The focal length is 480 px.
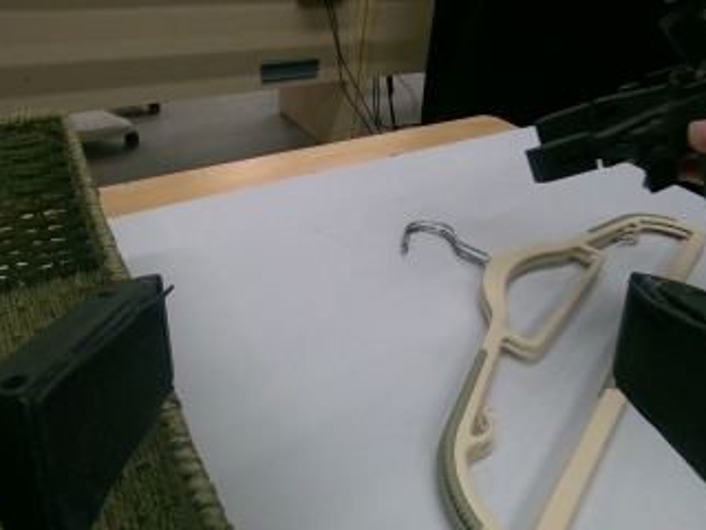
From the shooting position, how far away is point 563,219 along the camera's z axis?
0.491m

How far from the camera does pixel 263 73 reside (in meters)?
1.498

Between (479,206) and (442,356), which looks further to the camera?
(479,206)

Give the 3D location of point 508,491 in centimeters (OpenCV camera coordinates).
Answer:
(8.3, 12.1, 25.6)

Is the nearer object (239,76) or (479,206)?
(479,206)

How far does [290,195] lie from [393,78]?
187.5 centimetres

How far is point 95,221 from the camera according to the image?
0.687ft

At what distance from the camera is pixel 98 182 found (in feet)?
5.156

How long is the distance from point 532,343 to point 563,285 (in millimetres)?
91

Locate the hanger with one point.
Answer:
[535,321]

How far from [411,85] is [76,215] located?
205.9 centimetres

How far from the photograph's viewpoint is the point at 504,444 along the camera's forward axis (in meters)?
0.278

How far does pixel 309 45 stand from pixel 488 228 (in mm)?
1289

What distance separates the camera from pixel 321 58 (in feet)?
5.182

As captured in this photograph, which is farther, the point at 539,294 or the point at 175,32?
the point at 175,32

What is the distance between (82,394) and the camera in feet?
0.215

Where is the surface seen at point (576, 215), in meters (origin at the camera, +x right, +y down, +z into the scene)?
(0.231, -0.051, 0.499)

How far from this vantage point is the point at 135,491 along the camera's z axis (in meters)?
0.230
